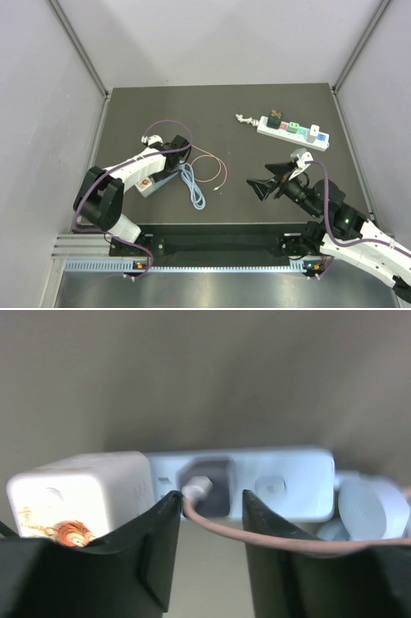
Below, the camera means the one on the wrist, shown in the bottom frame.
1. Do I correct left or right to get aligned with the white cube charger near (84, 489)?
left
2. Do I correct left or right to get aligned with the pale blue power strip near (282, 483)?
right
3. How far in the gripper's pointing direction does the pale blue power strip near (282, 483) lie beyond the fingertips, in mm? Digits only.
11
